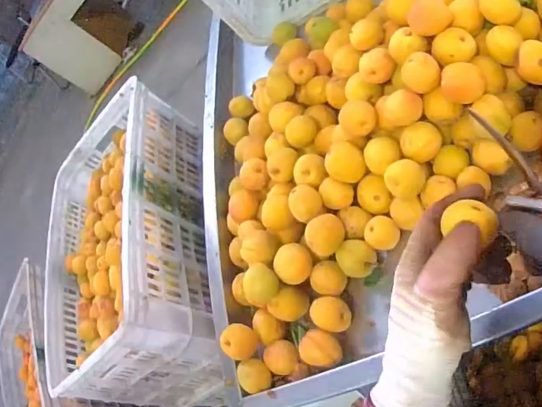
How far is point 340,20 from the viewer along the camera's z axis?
636 mm

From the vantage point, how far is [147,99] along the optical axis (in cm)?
82.3

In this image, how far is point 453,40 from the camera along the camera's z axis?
406 mm

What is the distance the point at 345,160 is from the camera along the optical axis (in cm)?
48.7

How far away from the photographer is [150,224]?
2.221 ft

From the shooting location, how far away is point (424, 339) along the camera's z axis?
264mm

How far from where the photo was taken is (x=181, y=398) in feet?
2.63

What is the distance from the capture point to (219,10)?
0.72 m

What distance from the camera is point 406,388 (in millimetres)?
279

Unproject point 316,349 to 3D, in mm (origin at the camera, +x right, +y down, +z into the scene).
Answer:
(42, 158, 470)

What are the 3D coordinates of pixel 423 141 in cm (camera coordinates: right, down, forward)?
(15.6, -6.4, 43.6)
